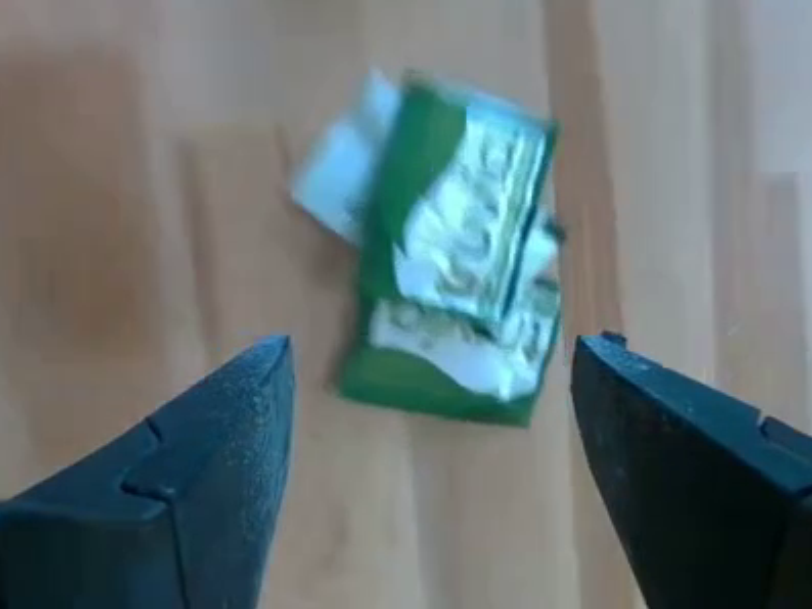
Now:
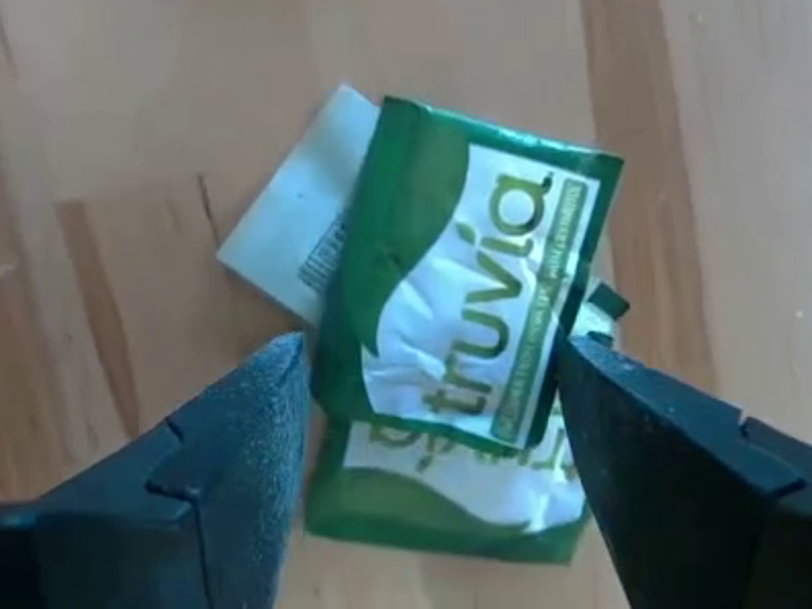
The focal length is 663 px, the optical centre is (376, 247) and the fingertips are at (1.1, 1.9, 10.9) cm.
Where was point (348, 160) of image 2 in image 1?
[378, 127]
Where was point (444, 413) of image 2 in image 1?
[447, 295]
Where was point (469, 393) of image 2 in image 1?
[464, 280]
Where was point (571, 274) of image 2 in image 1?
[528, 202]
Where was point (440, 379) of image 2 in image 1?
[446, 271]
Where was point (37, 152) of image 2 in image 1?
[167, 101]
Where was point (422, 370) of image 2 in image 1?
[434, 264]
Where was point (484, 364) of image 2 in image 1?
[474, 260]
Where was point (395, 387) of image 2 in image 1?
[416, 275]
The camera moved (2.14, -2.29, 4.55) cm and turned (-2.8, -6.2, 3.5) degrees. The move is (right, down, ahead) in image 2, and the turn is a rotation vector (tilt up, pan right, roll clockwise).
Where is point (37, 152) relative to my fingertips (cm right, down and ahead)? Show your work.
Same point in image 1: (167, 101)
Lens distortion: small
Without the rotation = (167, 101) rotated by (2.8, 6.2, -3.5) degrees = (232, 82)
Disparity in x = 232 - 37 = 195 px
Pixels from centre = 232 - 376 = -144 px
Depth = (focal length × move right - pixels from centre × move ahead) / disparity = (663 × 2.14 - (-144) × 4.55) / 195 = (1418.82 - (-655.2)) / 195 = 2074.02 / 195 = 10.6 cm
Right of the camera = (x - centre x) × depth / focal length = (37 - 376) × 10.6 / 663 = -5.4 cm
Down from the camera = (y - centre y) × depth / focal length = (152 - 247) × 10.6 / 663 = -1.5 cm
From the fingertips = (right, down, depth) - fingertips = (-5.4, -1.5, 10.6) - (1.1, 1.9, 10.9) = (-6.5, -3.4, -0.3) cm
Is that point where the fingertips would close? no
